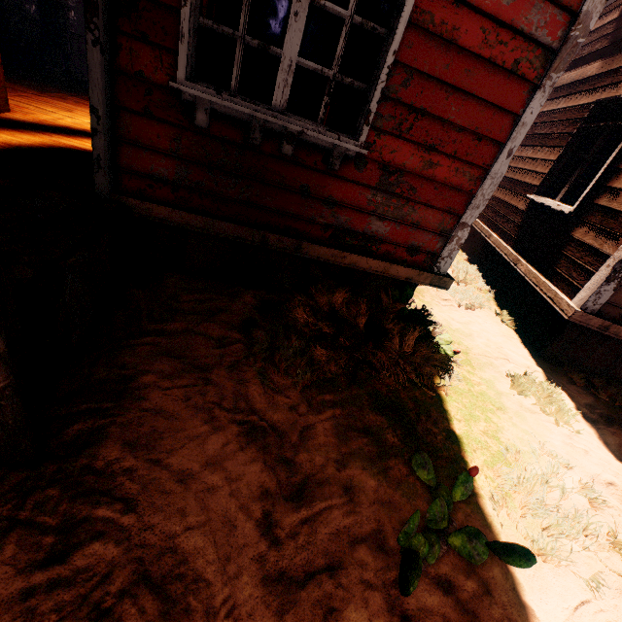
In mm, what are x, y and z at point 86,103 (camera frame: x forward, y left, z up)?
(5133, 3697, 3425)

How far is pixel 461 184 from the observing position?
9.22 feet

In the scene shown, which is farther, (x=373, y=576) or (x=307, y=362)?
(x=307, y=362)

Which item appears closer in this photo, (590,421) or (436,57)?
(436,57)

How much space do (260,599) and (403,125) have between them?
3.09m

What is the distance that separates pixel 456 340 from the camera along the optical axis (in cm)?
370

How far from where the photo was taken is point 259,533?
4.87 ft

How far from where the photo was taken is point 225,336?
2525mm

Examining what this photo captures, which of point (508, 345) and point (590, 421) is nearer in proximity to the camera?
point (590, 421)

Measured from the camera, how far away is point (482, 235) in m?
7.23

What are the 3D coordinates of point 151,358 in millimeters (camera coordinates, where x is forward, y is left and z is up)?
(2123, 1091, -322)

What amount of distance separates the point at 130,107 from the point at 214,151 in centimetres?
60

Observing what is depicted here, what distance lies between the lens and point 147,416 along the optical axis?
1766 millimetres

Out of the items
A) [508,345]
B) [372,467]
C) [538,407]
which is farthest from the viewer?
[508,345]

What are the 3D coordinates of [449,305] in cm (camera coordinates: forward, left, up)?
(452, -201, 8)

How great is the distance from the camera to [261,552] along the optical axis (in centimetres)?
143

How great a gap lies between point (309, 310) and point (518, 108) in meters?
2.37

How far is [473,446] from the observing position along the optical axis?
7.73 ft

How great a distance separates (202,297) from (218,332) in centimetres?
52

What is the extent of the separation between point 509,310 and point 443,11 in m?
4.18

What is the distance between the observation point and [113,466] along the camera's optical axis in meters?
1.53

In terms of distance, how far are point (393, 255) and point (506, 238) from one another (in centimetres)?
399

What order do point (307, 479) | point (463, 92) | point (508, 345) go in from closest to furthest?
point (307, 479)
point (463, 92)
point (508, 345)
